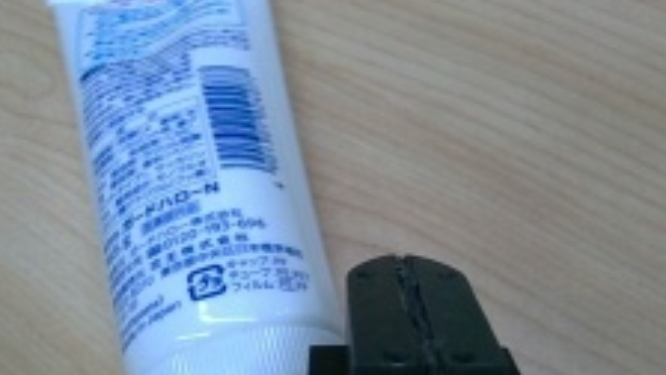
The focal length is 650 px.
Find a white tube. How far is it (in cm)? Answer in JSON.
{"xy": [224, 290], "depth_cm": 12.8}
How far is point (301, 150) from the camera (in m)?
0.16
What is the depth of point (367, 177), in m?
0.15
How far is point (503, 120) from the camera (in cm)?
15.8
